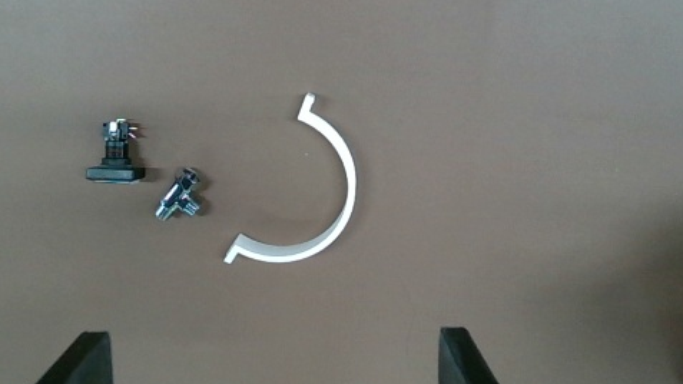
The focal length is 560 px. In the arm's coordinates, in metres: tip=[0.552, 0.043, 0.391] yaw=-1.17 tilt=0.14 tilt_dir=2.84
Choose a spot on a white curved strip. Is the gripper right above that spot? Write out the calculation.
White curved strip: at (246, 247)
Spot straight below the gripper: (339, 117)
Error right in the picture ≈ -0.097 m
Error up in the picture ≈ -0.134 m
Picture right, in the arm's axes = (cos(yaw), sin(yaw)) = (cos(-1.17), sin(-1.17)) = (0.390, -0.921)
Picture up, in the arm's axes = (-sin(yaw), cos(yaw)) = (0.921, 0.390)
Move = error right × picture right + error up × picture up = -0.097 × (0.390, -0.921) + (-0.134) × (0.921, 0.390) = (-0.161, 0.037) m
Target = tip + move = (0.552, 0.043) + (-0.161, 0.037) = (0.391, 0.080) m
Distance to move = √((-0.161)² + 0.037²) = 0.165 m
Lined up (within 0.02 m)? 0.165 ≥ 0.02, so no
